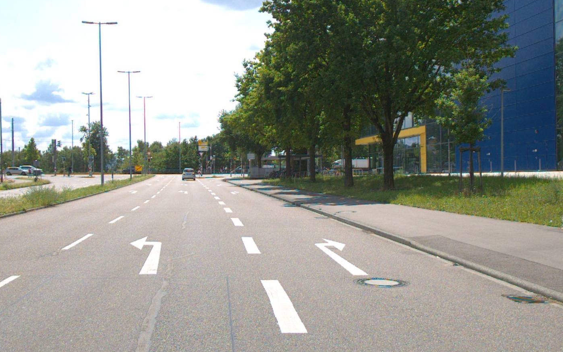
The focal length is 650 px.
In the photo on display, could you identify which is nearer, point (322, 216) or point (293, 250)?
point (293, 250)

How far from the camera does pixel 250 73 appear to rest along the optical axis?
6342cm

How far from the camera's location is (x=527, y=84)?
168 feet

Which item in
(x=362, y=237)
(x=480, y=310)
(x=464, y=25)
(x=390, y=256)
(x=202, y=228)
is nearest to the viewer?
(x=480, y=310)

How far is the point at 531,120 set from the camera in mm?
50548

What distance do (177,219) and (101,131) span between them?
3147 cm

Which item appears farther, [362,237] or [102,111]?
[102,111]

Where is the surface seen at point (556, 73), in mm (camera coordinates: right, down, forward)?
(20389, -7250, 48070)

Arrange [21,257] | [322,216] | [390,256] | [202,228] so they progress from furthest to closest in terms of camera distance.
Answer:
1. [322,216]
2. [202,228]
3. [390,256]
4. [21,257]

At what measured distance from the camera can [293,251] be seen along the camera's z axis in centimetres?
1251

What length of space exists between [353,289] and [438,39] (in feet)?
84.1

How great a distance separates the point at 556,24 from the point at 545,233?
38.5 metres

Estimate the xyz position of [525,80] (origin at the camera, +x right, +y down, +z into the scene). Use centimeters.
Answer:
(1920, -714, 5112)

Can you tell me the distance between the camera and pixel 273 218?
21.0 metres

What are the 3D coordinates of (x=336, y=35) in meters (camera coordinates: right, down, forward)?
(3.13, -7.67, 37.05)

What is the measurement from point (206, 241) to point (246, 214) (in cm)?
887

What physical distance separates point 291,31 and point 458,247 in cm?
2469

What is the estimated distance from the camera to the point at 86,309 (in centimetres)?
706

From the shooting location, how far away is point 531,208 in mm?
18734

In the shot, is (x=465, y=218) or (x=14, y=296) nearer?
(x=14, y=296)

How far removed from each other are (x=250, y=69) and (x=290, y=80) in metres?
24.3

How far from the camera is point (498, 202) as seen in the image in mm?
20363

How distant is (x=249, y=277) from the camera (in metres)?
9.34
